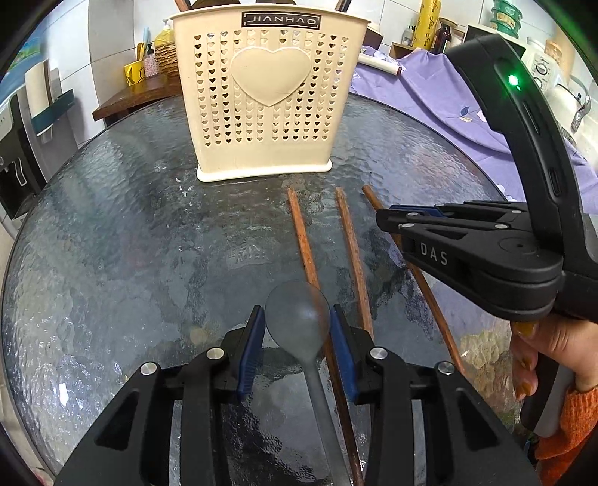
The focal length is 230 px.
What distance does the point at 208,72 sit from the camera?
0.114 m

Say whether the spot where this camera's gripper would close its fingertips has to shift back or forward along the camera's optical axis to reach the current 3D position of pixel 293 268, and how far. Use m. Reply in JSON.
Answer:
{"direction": "forward", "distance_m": 0.023}

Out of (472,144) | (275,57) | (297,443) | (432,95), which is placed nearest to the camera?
(297,443)

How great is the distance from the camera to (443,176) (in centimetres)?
26.0

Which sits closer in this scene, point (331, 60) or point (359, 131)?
point (331, 60)

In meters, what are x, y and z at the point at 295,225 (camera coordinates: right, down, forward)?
(-0.002, -0.019, 0.174)

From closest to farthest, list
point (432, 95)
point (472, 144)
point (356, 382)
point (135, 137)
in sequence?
point (356, 382), point (135, 137), point (472, 144), point (432, 95)

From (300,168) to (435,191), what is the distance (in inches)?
6.49

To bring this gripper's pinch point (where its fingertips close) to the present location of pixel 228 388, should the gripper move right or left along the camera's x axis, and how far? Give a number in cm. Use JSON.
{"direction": "left", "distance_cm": 2.2}

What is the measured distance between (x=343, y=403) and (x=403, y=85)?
81.7 centimetres

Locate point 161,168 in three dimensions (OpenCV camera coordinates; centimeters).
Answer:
(-15.2, -9.2, 20.9)

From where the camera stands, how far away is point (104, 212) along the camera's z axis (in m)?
0.167

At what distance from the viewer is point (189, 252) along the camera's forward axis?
0.153 metres

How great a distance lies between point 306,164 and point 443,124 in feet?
2.046

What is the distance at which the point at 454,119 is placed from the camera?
51.4 cm

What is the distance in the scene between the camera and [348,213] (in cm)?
18.6

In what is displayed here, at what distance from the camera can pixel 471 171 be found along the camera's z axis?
29.6 cm

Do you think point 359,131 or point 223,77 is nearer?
point 223,77

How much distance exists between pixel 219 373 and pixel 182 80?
0.590 ft

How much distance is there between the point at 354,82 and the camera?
0.579 meters

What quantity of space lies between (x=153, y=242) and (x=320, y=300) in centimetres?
13.3

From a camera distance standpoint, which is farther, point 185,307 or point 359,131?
point 359,131

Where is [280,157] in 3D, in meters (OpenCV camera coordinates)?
(-0.016, -0.086, 0.198)

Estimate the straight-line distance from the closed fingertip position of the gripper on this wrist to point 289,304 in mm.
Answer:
7

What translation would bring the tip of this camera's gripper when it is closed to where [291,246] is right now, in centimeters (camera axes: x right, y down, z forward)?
(-0.5, -3.9, 3.4)

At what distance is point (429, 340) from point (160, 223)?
0.224 m

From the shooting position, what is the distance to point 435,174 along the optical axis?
25.9 cm
